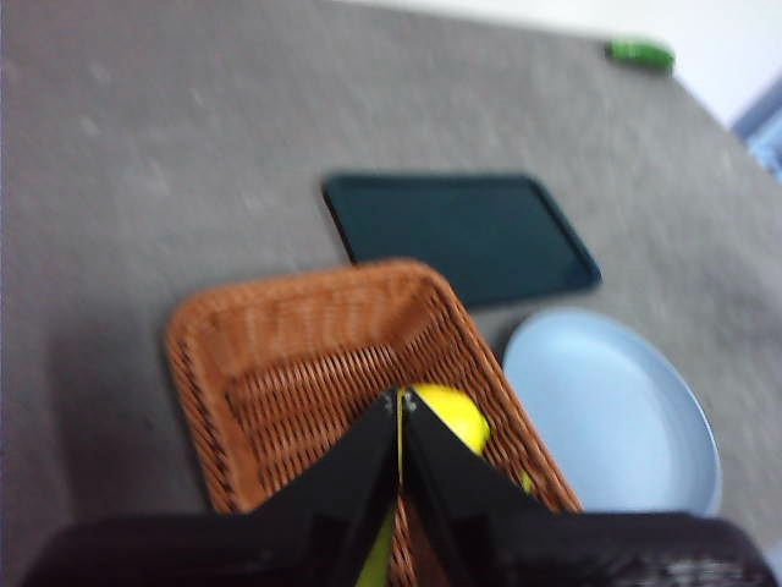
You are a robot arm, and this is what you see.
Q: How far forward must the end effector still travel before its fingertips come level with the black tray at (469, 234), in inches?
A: 16.3 in.
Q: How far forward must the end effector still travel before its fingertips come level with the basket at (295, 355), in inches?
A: 9.1 in.
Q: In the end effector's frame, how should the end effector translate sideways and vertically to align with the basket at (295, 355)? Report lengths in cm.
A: 7.3 cm to the left, 10.3 cm down.
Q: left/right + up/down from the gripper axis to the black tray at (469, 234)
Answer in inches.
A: 2.7 in to the right, 2.5 in down.
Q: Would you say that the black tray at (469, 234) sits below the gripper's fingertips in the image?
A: No.
